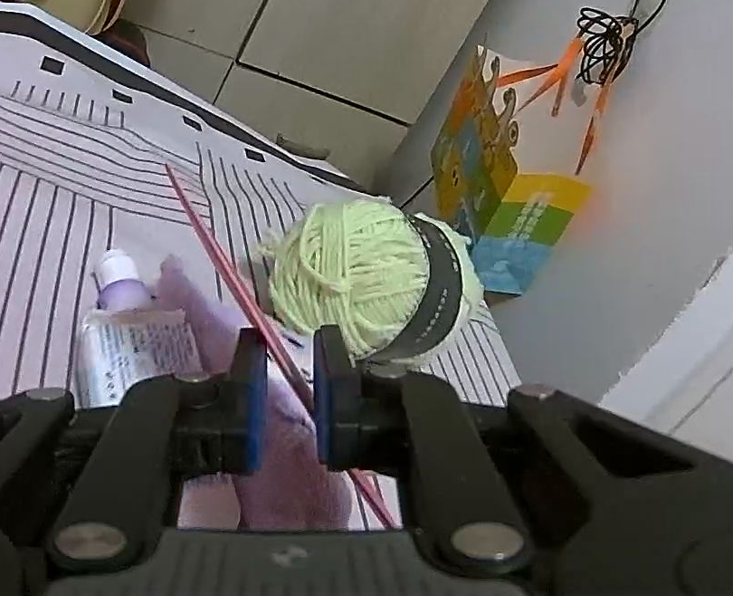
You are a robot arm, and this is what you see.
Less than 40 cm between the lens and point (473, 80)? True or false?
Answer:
false
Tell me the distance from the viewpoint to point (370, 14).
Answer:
Depth: 100.9 cm.
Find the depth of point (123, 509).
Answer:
Depth: 6.7 cm.
